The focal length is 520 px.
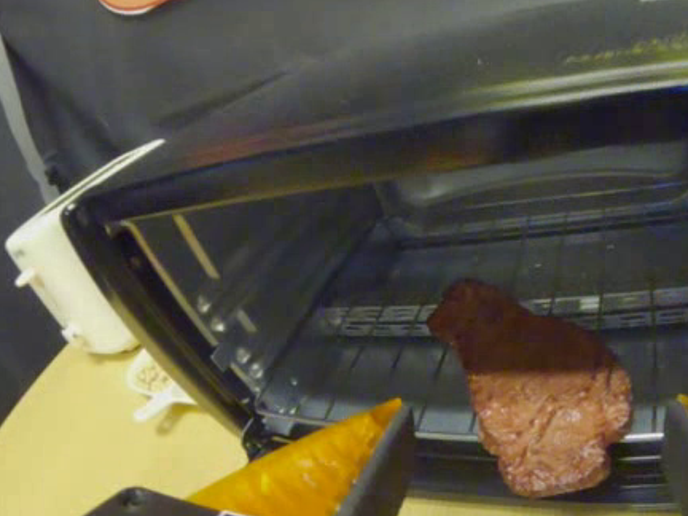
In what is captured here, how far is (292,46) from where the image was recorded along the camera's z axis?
0.515m

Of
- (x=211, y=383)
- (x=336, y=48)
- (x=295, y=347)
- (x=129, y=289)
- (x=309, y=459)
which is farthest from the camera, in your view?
(x=336, y=48)

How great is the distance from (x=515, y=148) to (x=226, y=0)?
21.81 inches

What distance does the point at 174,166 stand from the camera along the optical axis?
165 mm

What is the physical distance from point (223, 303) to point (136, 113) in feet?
1.831

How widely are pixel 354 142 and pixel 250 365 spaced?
0.549 feet

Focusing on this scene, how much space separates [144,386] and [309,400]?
0.729 ft

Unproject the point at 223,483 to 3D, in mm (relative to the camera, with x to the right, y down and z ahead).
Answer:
(-34, 60, 109)

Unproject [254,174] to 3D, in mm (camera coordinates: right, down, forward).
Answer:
(-26, -25, 137)

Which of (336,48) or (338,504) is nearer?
(338,504)

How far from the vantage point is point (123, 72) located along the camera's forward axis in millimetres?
640

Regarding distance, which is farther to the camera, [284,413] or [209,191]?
[284,413]

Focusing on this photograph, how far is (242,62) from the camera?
1.811 ft

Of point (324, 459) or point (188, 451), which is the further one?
point (188, 451)

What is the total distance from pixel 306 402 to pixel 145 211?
0.488ft

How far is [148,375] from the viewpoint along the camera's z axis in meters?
0.425

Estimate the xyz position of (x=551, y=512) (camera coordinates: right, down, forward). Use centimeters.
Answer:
(8.8, 14.6, 20.7)

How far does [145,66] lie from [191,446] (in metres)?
0.540

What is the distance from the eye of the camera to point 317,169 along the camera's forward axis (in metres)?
0.125

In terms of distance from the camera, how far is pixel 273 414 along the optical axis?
0.813 ft

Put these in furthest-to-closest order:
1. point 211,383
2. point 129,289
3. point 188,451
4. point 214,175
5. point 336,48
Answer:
point 336,48 → point 188,451 → point 211,383 → point 129,289 → point 214,175

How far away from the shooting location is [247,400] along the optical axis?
24.2 centimetres

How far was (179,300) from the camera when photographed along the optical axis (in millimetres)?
214
